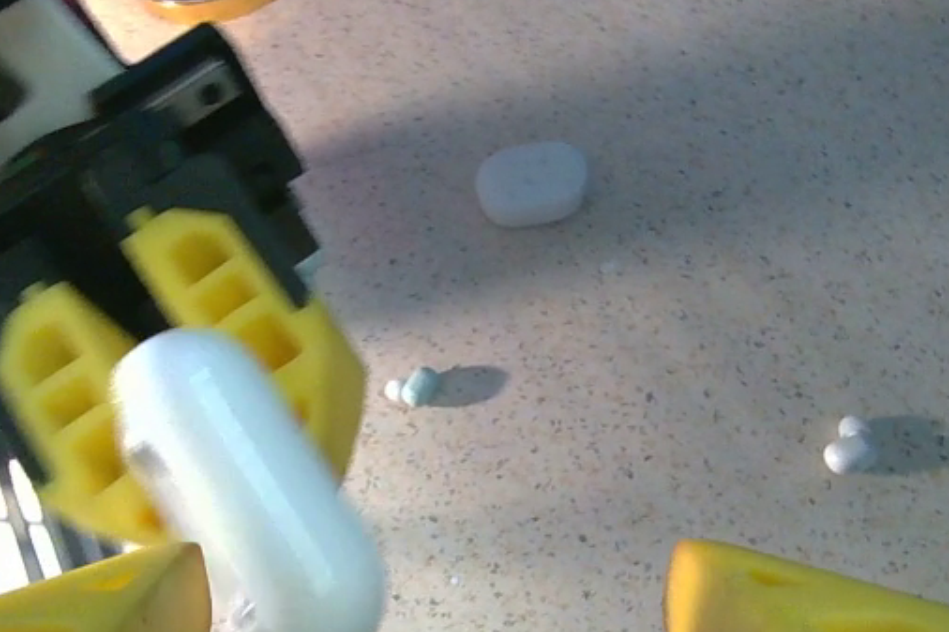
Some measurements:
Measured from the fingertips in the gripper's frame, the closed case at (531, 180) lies 5.3 centimetres to the right, 3.9 centimetres down and 30.6 centimetres forward.
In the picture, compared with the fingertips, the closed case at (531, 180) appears higher.
